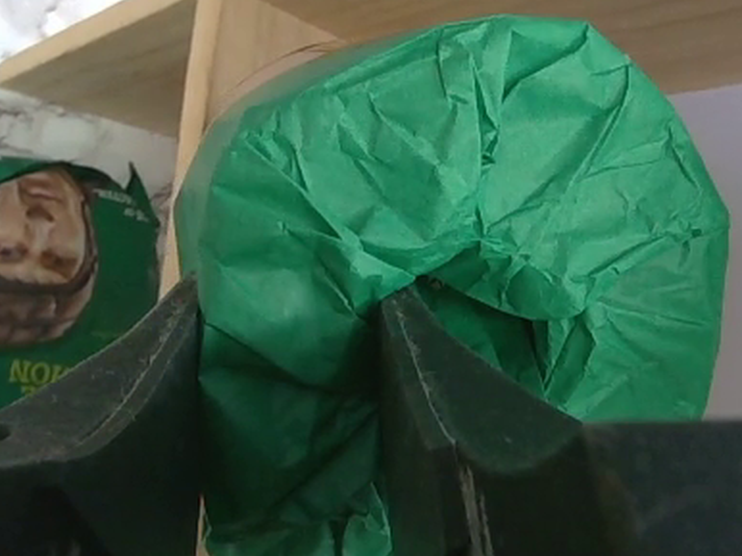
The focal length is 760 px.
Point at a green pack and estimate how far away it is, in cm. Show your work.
Location: (494, 162)
Endpoints: (208, 445), (673, 111)
Size in pixels = √((673 - 208)² + (445 - 111)²) = 573 px
True size ≈ 10.4 cm
Distance = focal length × true size / size in pixels = 760 × 10.4 / 573 = 13.8 cm
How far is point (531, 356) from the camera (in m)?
0.141
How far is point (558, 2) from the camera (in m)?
0.271
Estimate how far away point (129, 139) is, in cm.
48.8
